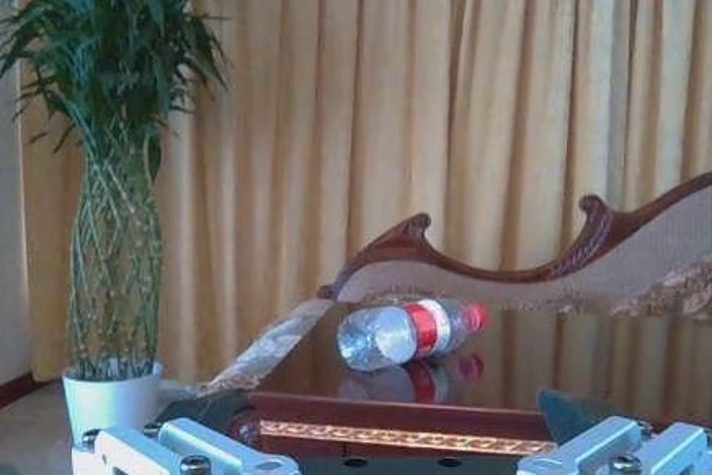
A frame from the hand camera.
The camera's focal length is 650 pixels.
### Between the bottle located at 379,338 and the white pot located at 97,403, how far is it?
~171 centimeters

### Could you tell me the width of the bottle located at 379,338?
~6 centimeters

